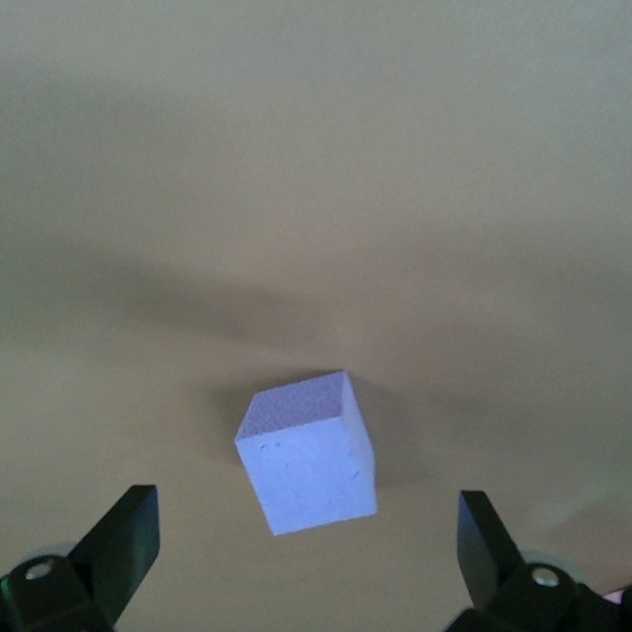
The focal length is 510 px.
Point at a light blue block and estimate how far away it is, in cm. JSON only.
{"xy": [303, 444], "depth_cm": 26.0}
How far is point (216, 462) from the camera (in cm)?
34.7
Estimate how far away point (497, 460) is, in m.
0.339
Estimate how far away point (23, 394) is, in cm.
32.5
